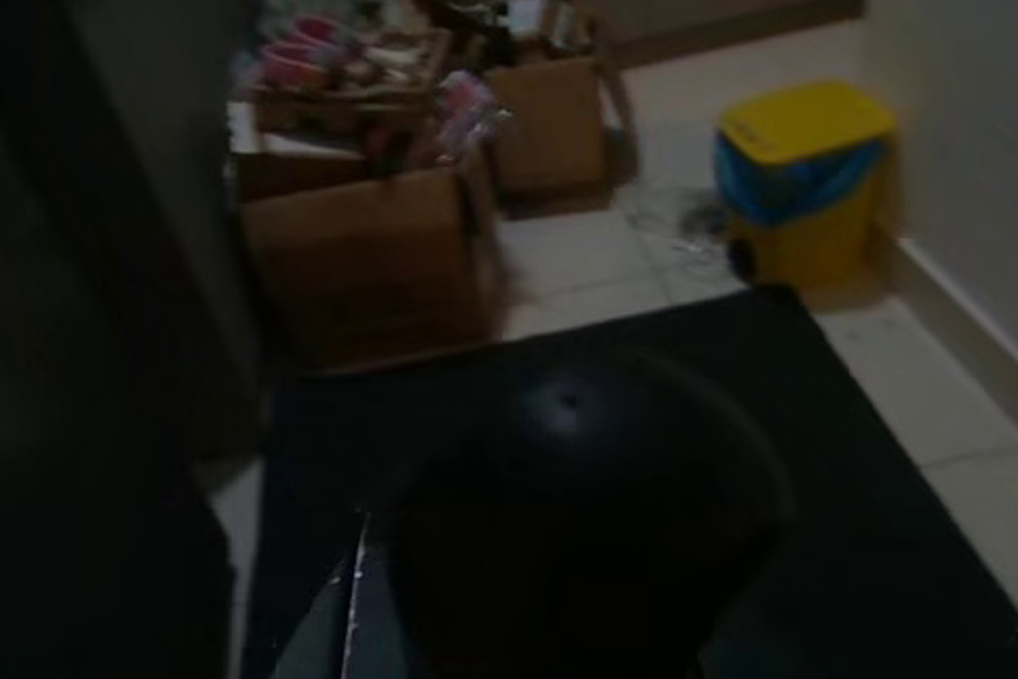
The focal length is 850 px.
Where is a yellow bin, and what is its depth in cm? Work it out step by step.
Pixel: (801, 178)
Endpoints: (717, 187), (898, 187)
Apparent size = 898 - 717 = 181 px
Physical size: about 25.0 cm
Depth = focal length * physical size / apparent size = 850 * 25.0 / 181 = 117.4 cm
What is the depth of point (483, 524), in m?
0.077
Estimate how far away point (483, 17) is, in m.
1.504
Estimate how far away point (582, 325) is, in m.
1.342
